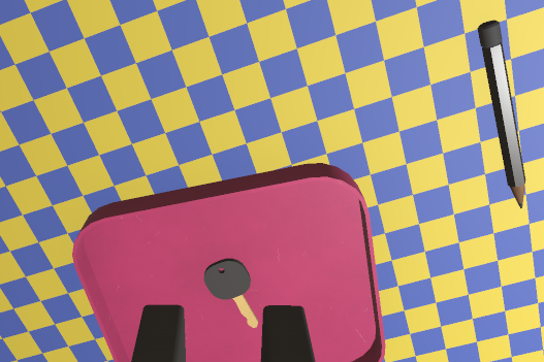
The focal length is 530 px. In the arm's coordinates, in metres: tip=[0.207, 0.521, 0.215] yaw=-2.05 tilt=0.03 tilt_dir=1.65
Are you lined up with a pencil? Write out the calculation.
Pencil: pixel (503, 106)
Spot straight below the gripper: (231, 117)
Error right in the picture ≈ 0.140 m
Error up in the picture ≈ 0.010 m
Picture right, in the arm's axes = (cos(yaw), sin(yaw)) = (cos(-2.05), sin(-2.05)) = (-0.461, -0.887)
Picture up, in the arm's axes = (-sin(yaw), cos(yaw)) = (0.887, -0.461)
Move = error right × picture right + error up × picture up = 0.140 × (-0.461, -0.887) + 0.010 × (0.887, -0.461) = (-0.056, -0.129) m
Goal = tip + move = (0.207, 0.521) + (-0.056, -0.129) = (0.151, 0.392) m
Distance to move = √((-0.056)² + (-0.129)²) = 0.141 m
Lined up (within 0.02 m)? 0.141 ≥ 0.02, so no
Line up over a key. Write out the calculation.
Key: pixel (231, 285)
Spot straight below the gripper: (231, 117)
Error right in the picture ≈ 0.002 m
Error up in the picture ≈ -0.107 m
Picture right, in the arm's axes = (cos(yaw), sin(yaw)) = (cos(-2.05), sin(-2.05)) = (-0.461, -0.887)
Picture up, in the arm's axes = (-sin(yaw), cos(yaw)) = (0.887, -0.461)
Move = error right × picture right + error up × picture up = 0.002 × (-0.461, -0.887) + (-0.107) × (0.887, -0.461) = (-0.096, 0.048) m
Goal = tip + move = (0.207, 0.521) + (-0.096, 0.048) = (0.111, 0.569) m
Distance to move = √((-0.096)² + 0.048²) = 0.107 m
Already lined up (within 0.02 m)? 0.107 ≥ 0.02, so no
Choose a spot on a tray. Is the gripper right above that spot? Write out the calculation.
Tray: pixel (279, 257)
Spot straight below the gripper: (231, 117)
Error right in the picture ≈ 0.030 m
Error up in the picture ≈ -0.088 m
Picture right, in the arm's axes = (cos(yaw), sin(yaw)) = (cos(-2.05), sin(-2.05)) = (-0.461, -0.887)
Picture up, in the arm's axes = (-sin(yaw), cos(yaw)) = (0.887, -0.461)
Move = error right × picture right + error up × picture up = 0.030 × (-0.461, -0.887) + (-0.088) × (0.887, -0.461) = (-0.092, 0.014) m
Goal = tip + move = (0.207, 0.521) + (-0.092, 0.014) = (0.115, 0.535) m
Distance to move = √((-0.092)² + 0.014²) = 0.093 m
Lined up (within 0.02 m)? 0.093 ≥ 0.02, so no
